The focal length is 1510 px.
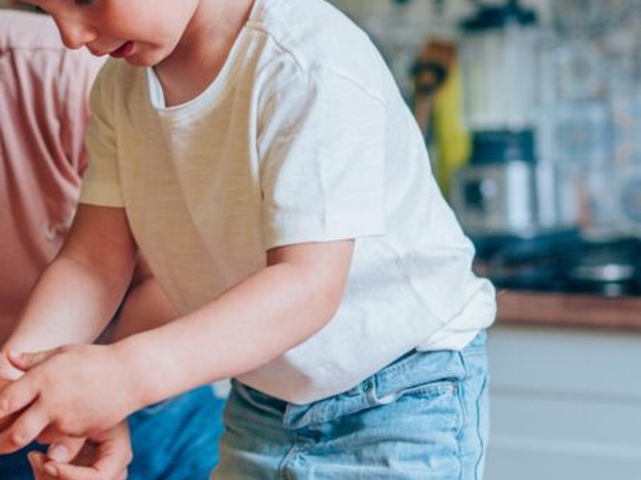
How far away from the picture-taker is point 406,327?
1.11 meters

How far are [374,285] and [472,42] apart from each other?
160 centimetres

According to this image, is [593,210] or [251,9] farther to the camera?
[593,210]

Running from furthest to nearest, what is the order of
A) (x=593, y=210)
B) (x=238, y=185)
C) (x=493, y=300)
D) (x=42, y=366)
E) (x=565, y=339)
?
(x=593, y=210) > (x=565, y=339) > (x=493, y=300) > (x=238, y=185) > (x=42, y=366)

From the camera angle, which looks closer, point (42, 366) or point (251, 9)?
point (42, 366)

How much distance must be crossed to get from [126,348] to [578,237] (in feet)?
5.60

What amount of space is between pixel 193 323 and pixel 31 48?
568mm

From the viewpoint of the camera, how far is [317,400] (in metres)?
1.14

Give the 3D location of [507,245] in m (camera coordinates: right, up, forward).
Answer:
(0.29, -0.01, 2.35)

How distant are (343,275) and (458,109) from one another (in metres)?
1.69

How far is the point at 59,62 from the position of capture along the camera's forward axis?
137cm

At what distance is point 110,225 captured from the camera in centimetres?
115

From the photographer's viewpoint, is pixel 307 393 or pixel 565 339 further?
pixel 565 339

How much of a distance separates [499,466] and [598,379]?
19 cm

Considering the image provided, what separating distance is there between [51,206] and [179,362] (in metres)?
0.54

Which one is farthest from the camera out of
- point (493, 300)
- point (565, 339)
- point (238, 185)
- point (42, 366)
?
point (565, 339)

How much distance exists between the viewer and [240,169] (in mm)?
1030

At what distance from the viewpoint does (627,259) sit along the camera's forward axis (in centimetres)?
231

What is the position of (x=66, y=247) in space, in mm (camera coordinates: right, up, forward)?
(-195, -6, 1150)

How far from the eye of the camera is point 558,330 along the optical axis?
205cm

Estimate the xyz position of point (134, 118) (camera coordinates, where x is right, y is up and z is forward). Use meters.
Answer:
(-0.14, 0.09, 1.13)

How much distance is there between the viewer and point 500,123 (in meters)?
2.62

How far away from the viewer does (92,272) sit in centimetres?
114
